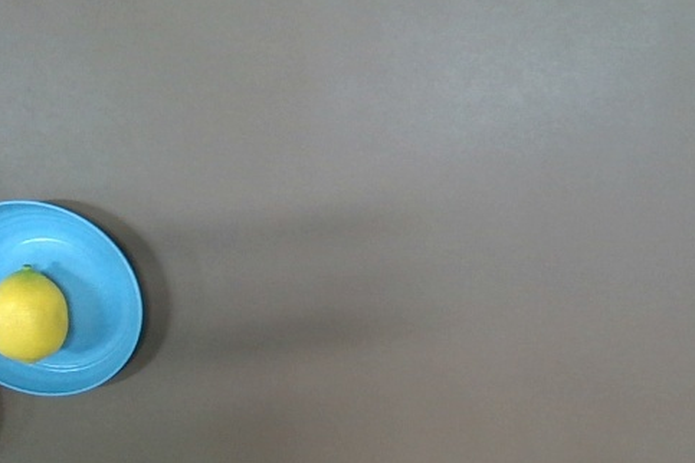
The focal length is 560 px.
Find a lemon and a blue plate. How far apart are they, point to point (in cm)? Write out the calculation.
Lemon: at (26, 315), depth ≈ 50.5 cm
Blue plate: at (102, 282), depth ≈ 55.0 cm
Offset in the image plane ≈ 5.4 cm
Depth offset = 55.0 − 50.5 = 4.5 cm
Total distance = √(offset in the image plane² + depth offset²) = √(5.4² + 4.5²) = 7.0 cm
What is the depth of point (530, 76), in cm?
52.6
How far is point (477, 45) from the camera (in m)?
0.518
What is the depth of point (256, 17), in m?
0.505
